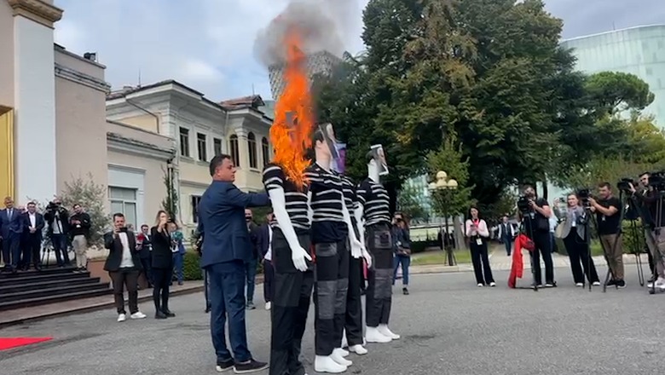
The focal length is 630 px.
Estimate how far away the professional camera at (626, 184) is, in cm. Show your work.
Edge pixels: (617, 183), (636, 185)
True size ≈ 33.8 cm
Size in the image = sqrt((636 - 617)^2 + (185 - 183)^2) = 19 px
Distance from the camera = focal length * true size / size in the image = 630 * 33.8 / 19 = 1120.7 cm
